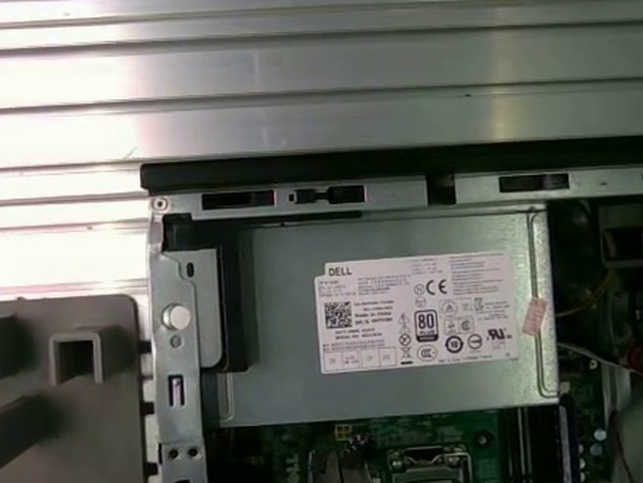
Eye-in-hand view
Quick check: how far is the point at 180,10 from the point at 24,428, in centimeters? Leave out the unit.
28.4
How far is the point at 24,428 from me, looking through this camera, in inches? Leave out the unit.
13.3
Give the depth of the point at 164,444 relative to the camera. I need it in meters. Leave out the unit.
0.205
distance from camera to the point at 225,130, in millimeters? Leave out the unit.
382
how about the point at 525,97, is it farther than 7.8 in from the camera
yes
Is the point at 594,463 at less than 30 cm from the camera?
no
